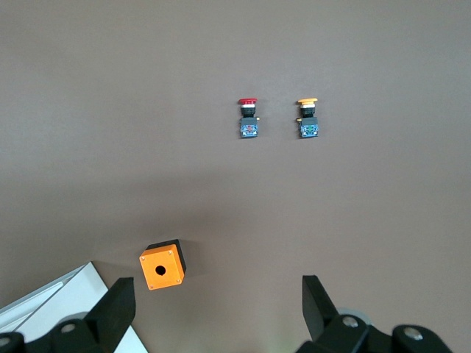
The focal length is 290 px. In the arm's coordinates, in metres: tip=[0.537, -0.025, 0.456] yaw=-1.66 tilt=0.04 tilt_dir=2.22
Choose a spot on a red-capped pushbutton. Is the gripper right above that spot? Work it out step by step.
Red-capped pushbutton: pixel (249, 118)
Spot straight below the gripper: (236, 174)
Gap right in the picture ≈ 0.027 m
Gap up in the picture ≈ 0.118 m
Picture right, in the arm's axes = (cos(yaw), sin(yaw)) = (cos(-1.66), sin(-1.66)) = (-0.089, -0.996)
Picture up, in the arm's axes = (-sin(yaw), cos(yaw)) = (0.996, -0.089)
Move = gap right × picture right + gap up × picture up = 0.027 × (-0.089, -0.996) + 0.118 × (0.996, -0.089) = (0.115, -0.037) m
New position = tip + move = (0.537, -0.025) + (0.115, -0.037) = (0.652, -0.062) m
Length of the move = √(0.115² + (-0.037)²) = 0.121 m
Lined up (within 0.02 m)? 0.121 ≥ 0.02, so no
